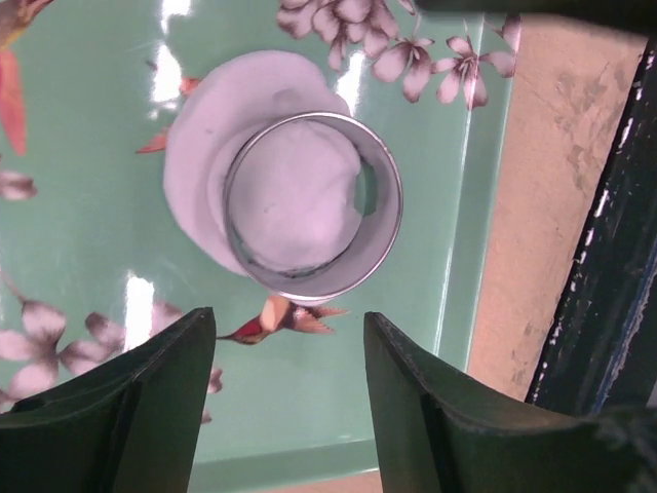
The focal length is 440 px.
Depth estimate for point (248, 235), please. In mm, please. 216 mm
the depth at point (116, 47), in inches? 7.2 in
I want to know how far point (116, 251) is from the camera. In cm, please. 20.1 cm
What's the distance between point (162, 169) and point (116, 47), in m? 0.054 m
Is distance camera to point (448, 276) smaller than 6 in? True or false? false
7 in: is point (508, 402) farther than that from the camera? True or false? false
